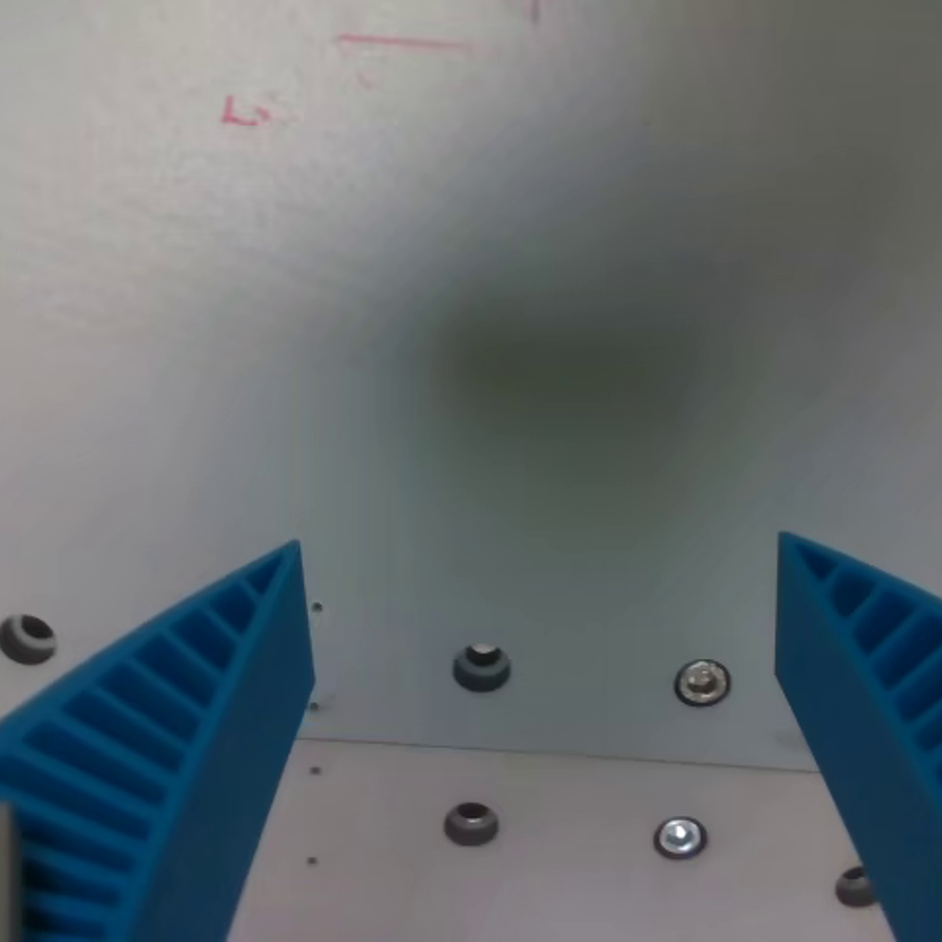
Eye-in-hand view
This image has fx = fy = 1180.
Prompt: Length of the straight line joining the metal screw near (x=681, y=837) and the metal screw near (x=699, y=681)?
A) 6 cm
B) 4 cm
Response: A)

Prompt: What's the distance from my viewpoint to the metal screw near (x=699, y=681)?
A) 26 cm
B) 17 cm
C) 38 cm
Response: C)

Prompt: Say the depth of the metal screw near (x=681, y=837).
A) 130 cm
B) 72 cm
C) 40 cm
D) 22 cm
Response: C)

